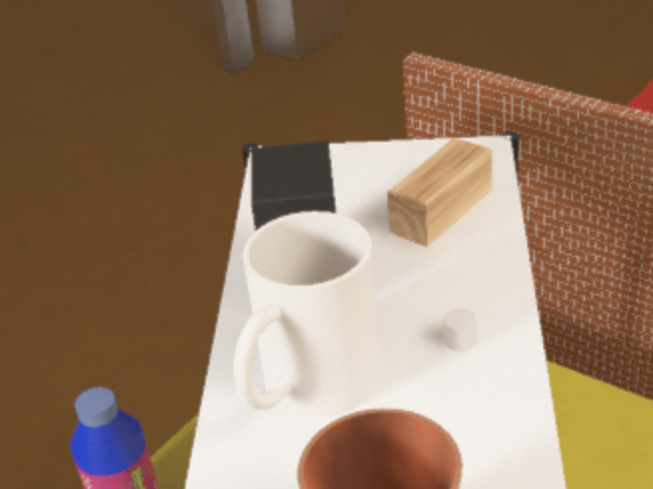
1. How far is the mug located at [310, 322] from where the picture was taken in inches? Roughly is fine.
That's 23 inches.
2. Tell me if pixel [274, 158] is beyond 10 inches from the camera.
Yes.
3. What's the range from the camera to the bottle located at [114, 468] in inches? Roughly is fine.
The depth is 34 inches.
4. From this vantage point, how far off is pixel [410, 74] in inches? Roughly is fine.
Around 46 inches.
5. pixel [130, 424] or pixel [298, 168] nearer to camera
Pixel [298, 168] is closest.
6. Can you tell me whether pixel [526, 156] or pixel [476, 370] is closer to the camera?
Pixel [476, 370].
7. Tell me the distance from the viewpoint to pixel [634, 184]. Report lengths in inches. Roughly is fine.
Maybe 42 inches.
